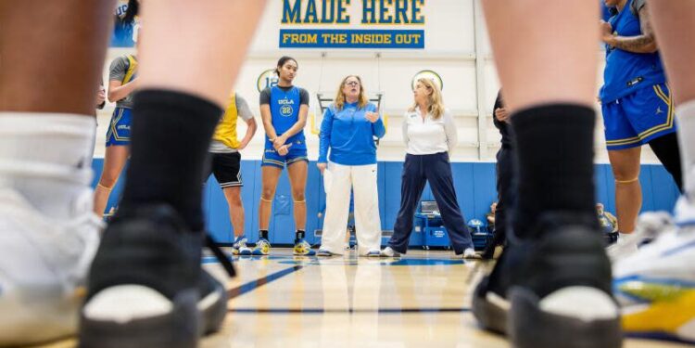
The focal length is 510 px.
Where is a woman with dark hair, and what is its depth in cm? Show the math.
Position in the image: (284, 152)
Edge pixels: (284, 58), (294, 252)
Size in the image = √((294 - 284)² + (252 - 58)²) = 194 px
True size ≈ 169.3 cm
Distance from the camera = focal length × true size / size in the image = 510 × 169.3 / 194 = 445.1 cm
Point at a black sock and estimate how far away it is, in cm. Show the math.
Position in the image: (169, 152)
Edge pixels: (165, 202), (174, 93)
Size in the image = √((174 - 165)² + (202 - 93)²) = 109 px
True size ≈ 13.7 cm
Distance from the camera = focal length × true size / size in the image = 510 × 13.7 / 109 = 64.1 cm
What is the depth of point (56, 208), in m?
0.751
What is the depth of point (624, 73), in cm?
249.7
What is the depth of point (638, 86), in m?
2.396
